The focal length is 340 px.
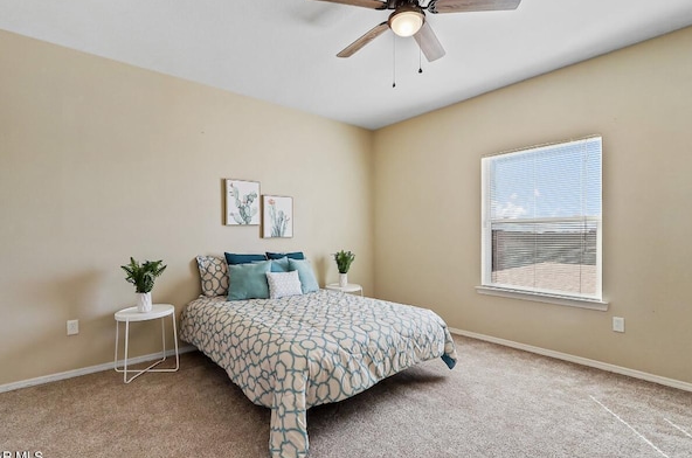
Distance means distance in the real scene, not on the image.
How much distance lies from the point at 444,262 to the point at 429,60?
2.39m

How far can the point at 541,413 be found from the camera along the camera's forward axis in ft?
7.42

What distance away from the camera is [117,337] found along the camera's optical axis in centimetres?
292

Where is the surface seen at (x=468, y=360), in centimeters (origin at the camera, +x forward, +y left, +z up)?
(318, -114, -123)

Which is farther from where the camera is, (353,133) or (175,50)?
(353,133)

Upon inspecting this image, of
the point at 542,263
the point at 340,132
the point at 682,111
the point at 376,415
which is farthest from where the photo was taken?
the point at 340,132

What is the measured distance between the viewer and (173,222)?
330cm

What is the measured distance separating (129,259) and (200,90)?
1.84 m

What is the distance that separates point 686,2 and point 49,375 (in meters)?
5.43

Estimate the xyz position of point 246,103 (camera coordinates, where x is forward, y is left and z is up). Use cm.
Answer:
(380, 113, 142)

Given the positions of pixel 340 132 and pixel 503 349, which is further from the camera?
pixel 340 132

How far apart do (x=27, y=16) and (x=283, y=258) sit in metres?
2.79

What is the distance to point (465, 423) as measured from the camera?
6.97 feet

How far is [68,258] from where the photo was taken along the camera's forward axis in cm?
275

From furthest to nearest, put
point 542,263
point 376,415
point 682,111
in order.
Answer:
point 542,263 > point 682,111 > point 376,415

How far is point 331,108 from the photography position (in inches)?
166

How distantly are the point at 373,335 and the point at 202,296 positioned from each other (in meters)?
1.97

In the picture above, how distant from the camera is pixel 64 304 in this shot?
2.74m

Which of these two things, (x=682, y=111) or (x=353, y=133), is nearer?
(x=682, y=111)

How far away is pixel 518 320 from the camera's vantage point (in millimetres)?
3544

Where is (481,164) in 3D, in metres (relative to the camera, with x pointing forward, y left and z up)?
(3.87, -1.52, 0.73)

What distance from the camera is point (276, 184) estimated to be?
4.06m

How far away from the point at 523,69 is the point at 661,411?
293 cm
